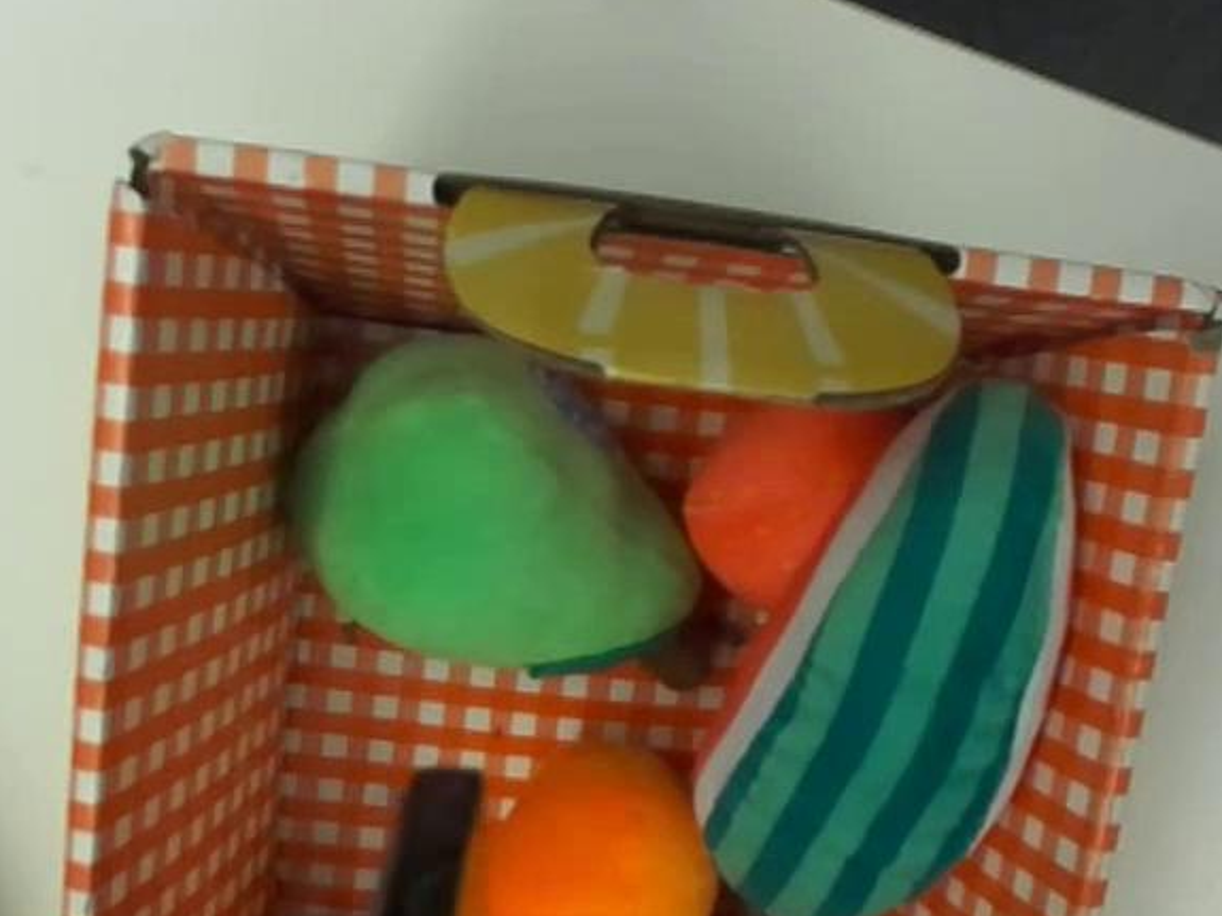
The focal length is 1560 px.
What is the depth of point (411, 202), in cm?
24.5
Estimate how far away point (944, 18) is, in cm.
104.0
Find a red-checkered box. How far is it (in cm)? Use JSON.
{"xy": [181, 574], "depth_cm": 27.8}
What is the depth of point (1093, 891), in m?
0.279
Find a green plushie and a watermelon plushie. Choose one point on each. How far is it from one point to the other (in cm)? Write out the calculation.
Green plushie: pixel (485, 513), depth ≈ 28.8 cm
Watermelon plushie: pixel (908, 647), depth ≈ 26.7 cm
Difference across the image ≈ 7.8 cm
Depth difference = 28.8 - 26.7 = 2.1 cm
Total distance = √(difference across the image² + depth difference²) = √(7.8² + 2.1²) = 8.1 cm
